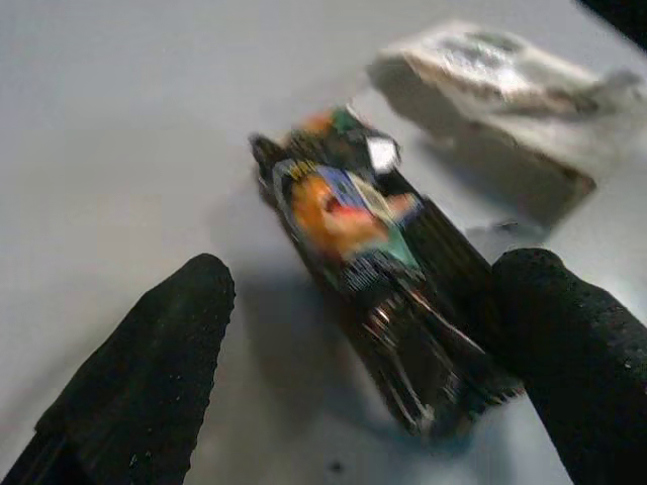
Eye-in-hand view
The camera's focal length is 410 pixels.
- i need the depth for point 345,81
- Approx. 22.3 centimetres.
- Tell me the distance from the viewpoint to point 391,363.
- Approx. 9.8 centimetres.
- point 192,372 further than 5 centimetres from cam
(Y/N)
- Y.
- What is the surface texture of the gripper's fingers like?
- The gripper's fingers have a bumpy, speckled surface.
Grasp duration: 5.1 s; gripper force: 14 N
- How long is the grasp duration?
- The grasp duration is 5.1 s.
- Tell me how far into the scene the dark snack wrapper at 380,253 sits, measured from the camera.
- Approx. 11.4 centimetres.
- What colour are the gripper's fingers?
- Black
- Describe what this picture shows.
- Two gripper fingers are on either side of a shiny, crumpled wrapper on a pale surface, with a torn, box-like piece of packaging behind it.
